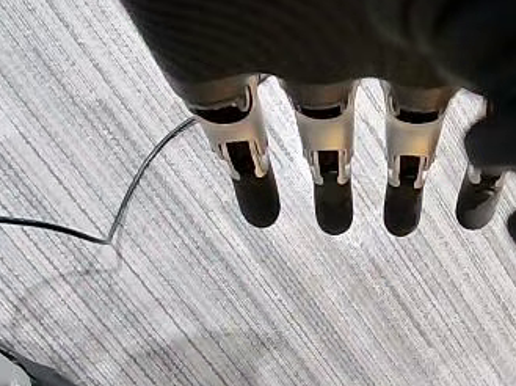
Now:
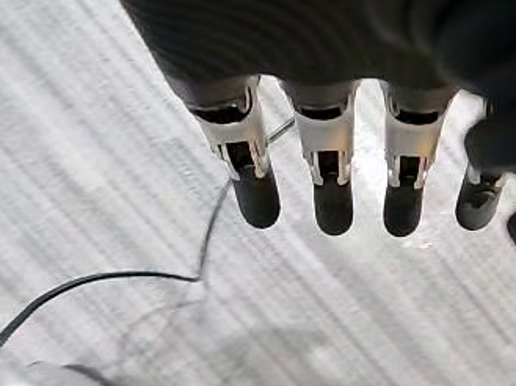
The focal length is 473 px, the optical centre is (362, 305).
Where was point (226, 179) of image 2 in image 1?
[153, 149]
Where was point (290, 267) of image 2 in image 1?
[214, 247]
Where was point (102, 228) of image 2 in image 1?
[8, 183]
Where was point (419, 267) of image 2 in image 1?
[348, 263]
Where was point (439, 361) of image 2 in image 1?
[360, 356]
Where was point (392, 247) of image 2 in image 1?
[323, 240]
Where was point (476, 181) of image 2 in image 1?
on the gripper
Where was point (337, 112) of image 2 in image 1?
on the gripper
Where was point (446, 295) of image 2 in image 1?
[373, 292]
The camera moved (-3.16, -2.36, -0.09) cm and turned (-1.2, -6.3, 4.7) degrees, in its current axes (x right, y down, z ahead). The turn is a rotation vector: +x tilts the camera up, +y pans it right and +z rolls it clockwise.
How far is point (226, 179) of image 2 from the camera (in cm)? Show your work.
Match in image 1: (153, 149)
Lens distortion: small
Without the rotation = (153, 149) rotated by (1.2, 6.3, -4.7) degrees = (200, 160)
Shift in x = 200 - 226 = -26 px
Pixels from centre = 200 - 362 = -162 px
Depth = (focal length · move right - pixels from centre · move ahead) / shift = (473 · (-3.16) - (-162) · (-0.09)) / (-26) = (-1494.68 - 14.58) / (-26) = -1509.26 / (-26) = 58.0 cm
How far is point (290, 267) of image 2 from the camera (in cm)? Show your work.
Match in image 1: (214, 247)
Lens distortion: small
Without the rotation = (214, 247) rotated by (1.2, 6.3, -4.7) degrees = (265, 249)
Shift in x = 265 - 290 = -25 px
Pixels from centre = 265 - 362 = -97 px
Depth = (focal length · move right - pixels from centre · move ahead) / shift = (473 · (-3.16) - (-97) · (-0.09)) / (-25) = (-1494.68 - 8.73) / (-25) = -1503.41 / (-25) = 60.1 cm
